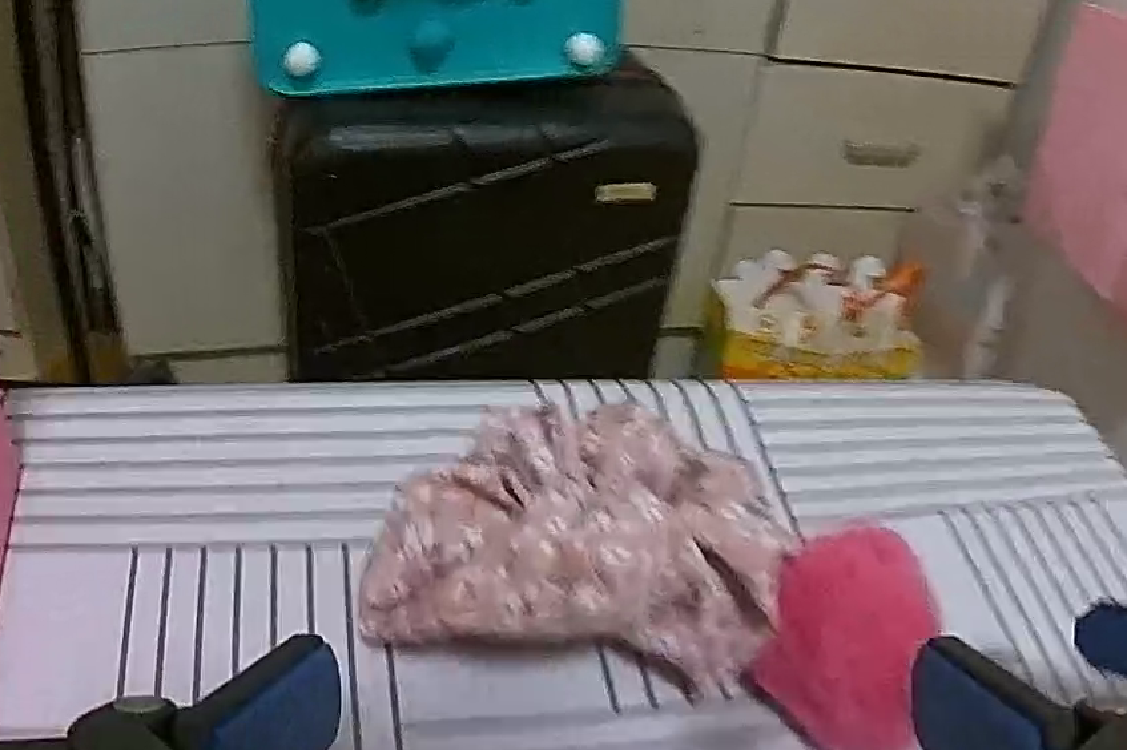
Does the plush toy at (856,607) lie within pixel columns width / 2 to width? yes
If this image were projected onto a see-through screen, is the plush toy on the right or left for viewers on the projector's side? right
